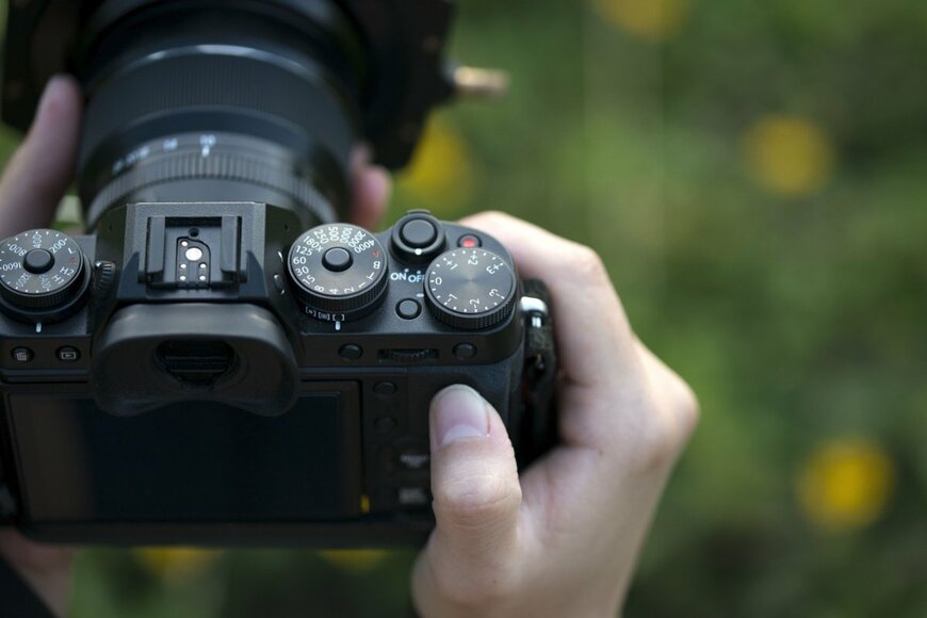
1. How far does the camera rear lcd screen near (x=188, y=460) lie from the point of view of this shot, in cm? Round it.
Approx. 48 centimetres
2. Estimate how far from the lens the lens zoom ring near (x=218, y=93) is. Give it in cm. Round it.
Approx. 52 centimetres
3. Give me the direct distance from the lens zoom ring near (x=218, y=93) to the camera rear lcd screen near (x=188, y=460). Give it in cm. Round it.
Approx. 10 centimetres
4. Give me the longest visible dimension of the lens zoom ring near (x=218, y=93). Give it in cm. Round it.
Approx. 6 centimetres
